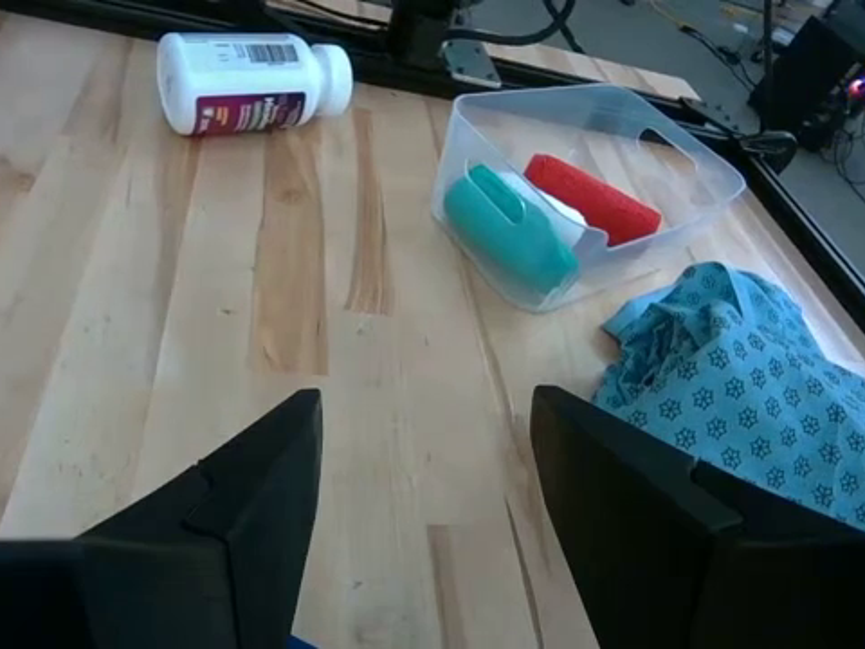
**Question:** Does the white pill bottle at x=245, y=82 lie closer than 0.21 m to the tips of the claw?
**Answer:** no

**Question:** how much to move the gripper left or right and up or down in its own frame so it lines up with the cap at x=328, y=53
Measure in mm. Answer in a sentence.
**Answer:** Aligning the claw with the cap at x=328, y=53 in the end effector's frame takes 53 mm left and 91 mm up.

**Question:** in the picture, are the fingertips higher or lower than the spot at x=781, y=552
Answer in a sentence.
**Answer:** The fingertips are higher in the picture.

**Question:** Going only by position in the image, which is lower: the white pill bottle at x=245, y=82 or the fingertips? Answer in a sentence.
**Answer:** In the image, the fingertips appear lower than the white pill bottle at x=245, y=82.

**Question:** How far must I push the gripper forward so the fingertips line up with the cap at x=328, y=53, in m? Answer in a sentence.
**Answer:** Only counting the approach direction, the cap at x=328, y=53 is forward of the fingertip plane by 0.385 m.

